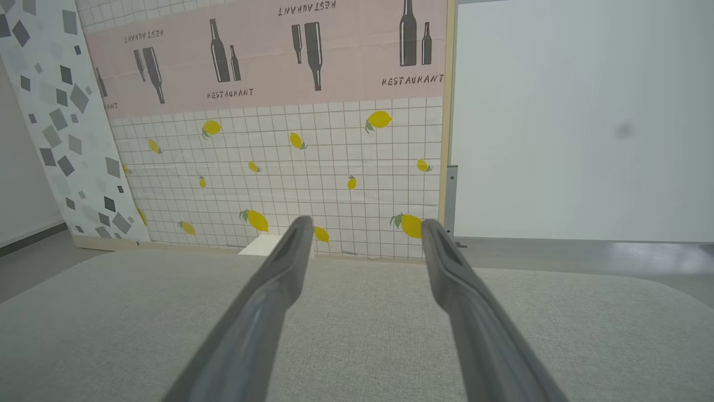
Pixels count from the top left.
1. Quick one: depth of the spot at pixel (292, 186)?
0.988m
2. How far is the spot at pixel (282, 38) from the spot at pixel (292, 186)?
0.471m
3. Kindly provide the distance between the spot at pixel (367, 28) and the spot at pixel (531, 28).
0.521m
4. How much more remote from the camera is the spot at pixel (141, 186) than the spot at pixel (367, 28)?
0.366m
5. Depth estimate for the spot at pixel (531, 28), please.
0.840m
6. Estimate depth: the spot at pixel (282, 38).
0.820m
